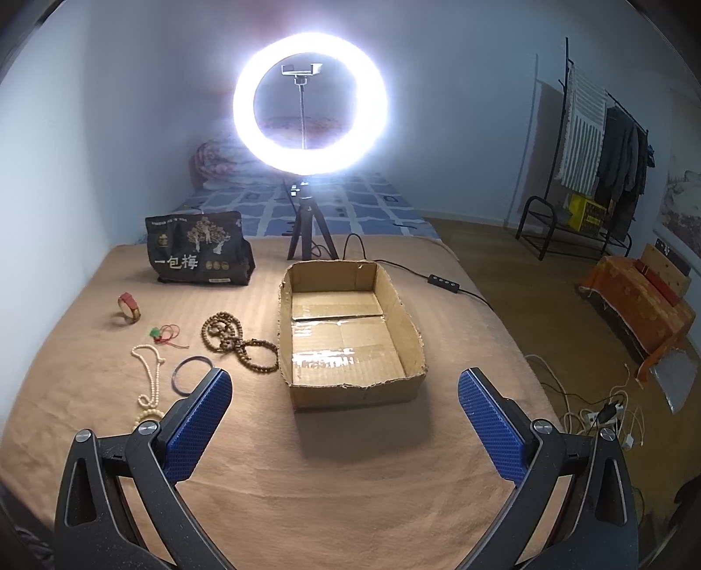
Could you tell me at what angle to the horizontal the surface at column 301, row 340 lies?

1°

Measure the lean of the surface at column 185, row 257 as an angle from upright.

19°

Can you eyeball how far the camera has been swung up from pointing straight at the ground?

56°

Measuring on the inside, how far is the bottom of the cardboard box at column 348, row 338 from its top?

0.057 m

